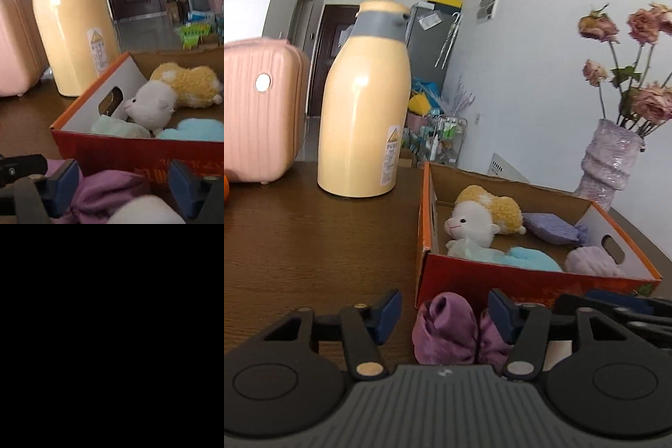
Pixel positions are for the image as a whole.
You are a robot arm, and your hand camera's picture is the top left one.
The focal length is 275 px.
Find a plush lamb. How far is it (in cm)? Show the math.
Position in the image: (160, 99)
Edge pixels: (138, 90), (168, 123)
Size in the image = sqrt((168 - 138)^2 + (123 - 90)^2) = 45 px
True size: about 5.7 cm
Depth = focal length * true size / size in the image = 275 * 5.7 / 45 = 34.8 cm
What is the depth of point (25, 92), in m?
0.567
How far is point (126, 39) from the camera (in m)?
3.639
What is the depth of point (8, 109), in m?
0.537
